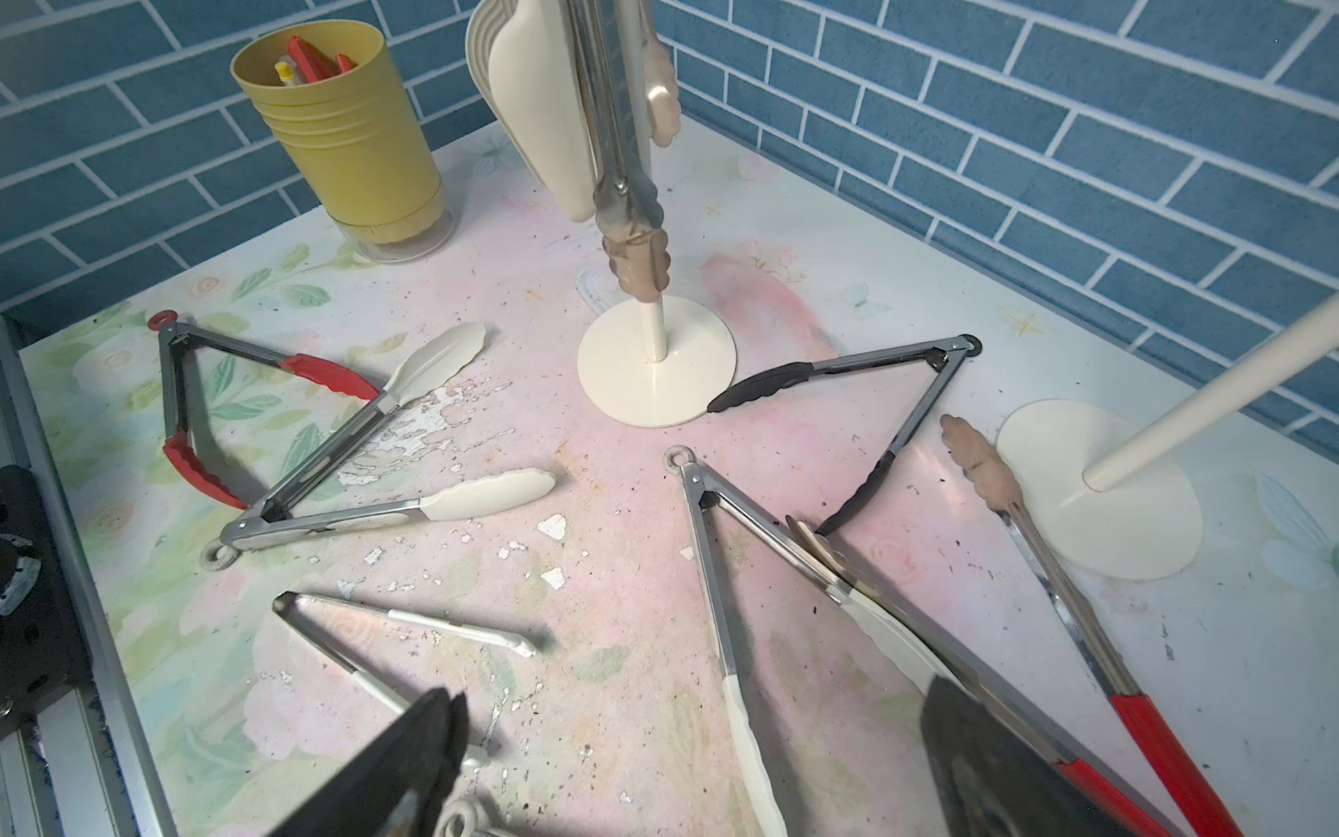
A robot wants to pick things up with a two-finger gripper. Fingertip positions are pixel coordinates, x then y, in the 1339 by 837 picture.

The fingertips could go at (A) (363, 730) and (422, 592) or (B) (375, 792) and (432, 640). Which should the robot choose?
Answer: A

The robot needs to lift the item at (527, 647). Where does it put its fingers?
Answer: [[367, 722], [421, 598]]

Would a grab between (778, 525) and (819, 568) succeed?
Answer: No

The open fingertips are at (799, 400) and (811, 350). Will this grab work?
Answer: No

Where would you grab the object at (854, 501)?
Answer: [[878, 425], [920, 459]]

